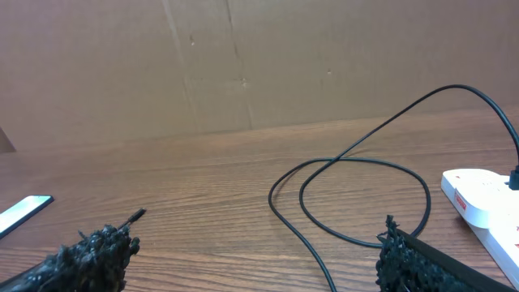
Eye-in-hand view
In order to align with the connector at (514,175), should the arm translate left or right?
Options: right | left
right
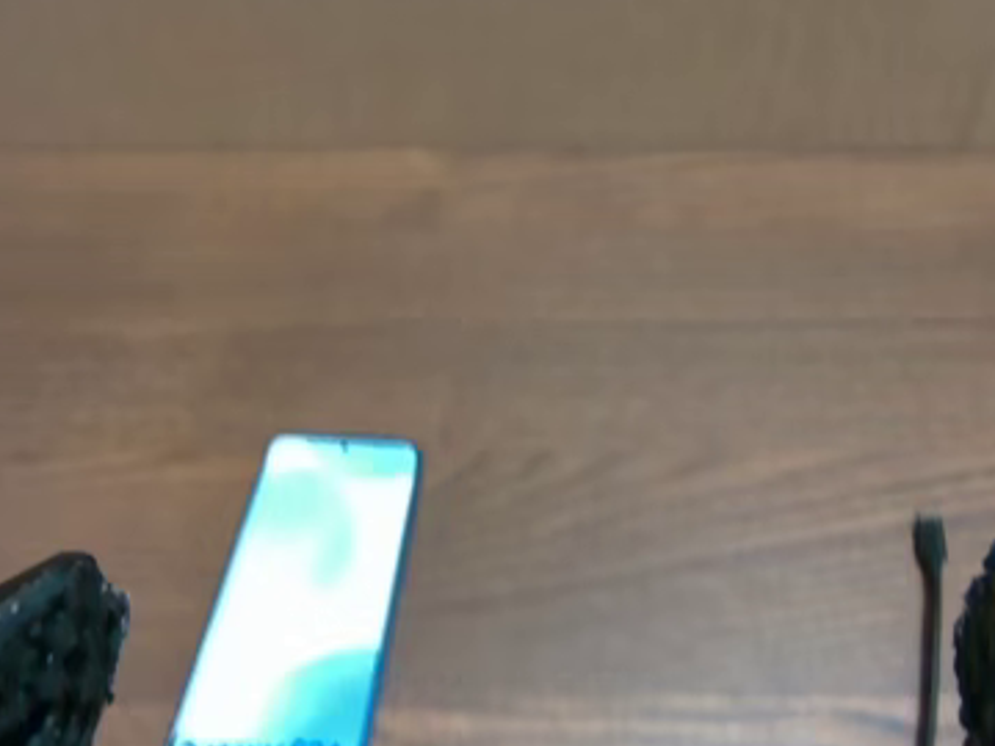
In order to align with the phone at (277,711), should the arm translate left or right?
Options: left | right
left
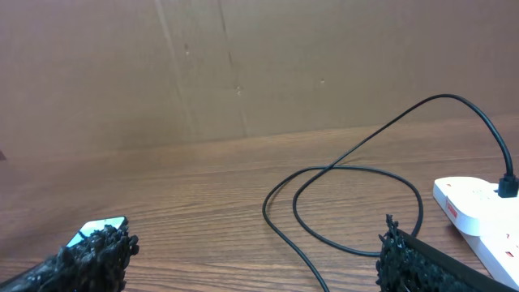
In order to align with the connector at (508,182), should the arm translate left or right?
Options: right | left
right
